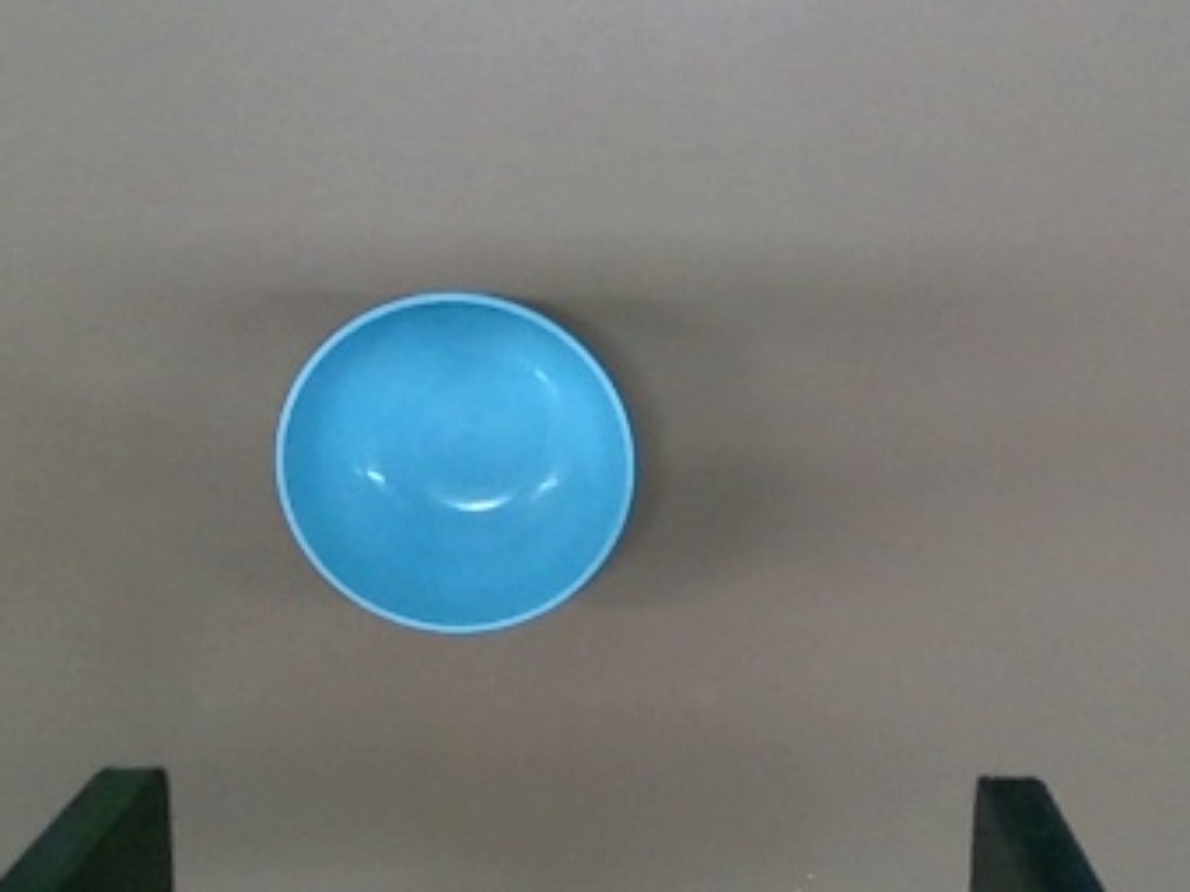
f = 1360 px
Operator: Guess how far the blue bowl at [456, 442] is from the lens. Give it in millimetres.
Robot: 557
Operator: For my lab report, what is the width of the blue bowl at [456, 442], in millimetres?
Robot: 134
